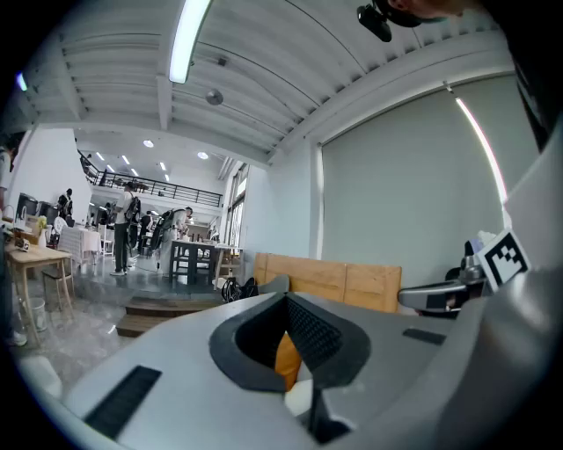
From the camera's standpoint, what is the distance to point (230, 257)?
3197mm

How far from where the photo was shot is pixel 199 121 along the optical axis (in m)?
1.580

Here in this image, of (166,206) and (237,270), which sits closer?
(237,270)

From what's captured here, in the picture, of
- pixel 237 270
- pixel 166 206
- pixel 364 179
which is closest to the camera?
pixel 364 179

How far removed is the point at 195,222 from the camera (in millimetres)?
6370

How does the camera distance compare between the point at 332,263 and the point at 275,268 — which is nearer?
the point at 332,263

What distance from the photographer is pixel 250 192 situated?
3191mm

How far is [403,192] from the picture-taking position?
2.815 feet

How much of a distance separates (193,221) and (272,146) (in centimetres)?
620.6

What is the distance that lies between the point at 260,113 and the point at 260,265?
7.558 feet

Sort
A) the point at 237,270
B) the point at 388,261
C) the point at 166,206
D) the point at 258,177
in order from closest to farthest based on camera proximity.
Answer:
1. the point at 388,261
2. the point at 237,270
3. the point at 258,177
4. the point at 166,206

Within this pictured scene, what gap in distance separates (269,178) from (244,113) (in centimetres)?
118.9

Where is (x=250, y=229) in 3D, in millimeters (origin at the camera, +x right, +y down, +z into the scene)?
(-704, 91, 2819)

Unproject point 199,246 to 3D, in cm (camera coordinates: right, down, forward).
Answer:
(-155.8, 39.1, 222.4)

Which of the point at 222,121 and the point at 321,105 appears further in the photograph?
the point at 222,121

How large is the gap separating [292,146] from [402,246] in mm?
2000

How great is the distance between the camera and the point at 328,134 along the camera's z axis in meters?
1.542

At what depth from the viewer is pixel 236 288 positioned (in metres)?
1.783

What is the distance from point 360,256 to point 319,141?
1617 mm

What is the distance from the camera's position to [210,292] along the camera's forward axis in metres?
1.854

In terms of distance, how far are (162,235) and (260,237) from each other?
6.021 feet

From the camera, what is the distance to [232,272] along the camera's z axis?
116.21 inches

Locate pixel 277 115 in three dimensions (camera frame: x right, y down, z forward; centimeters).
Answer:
(-7.6, -158.7, 158.6)
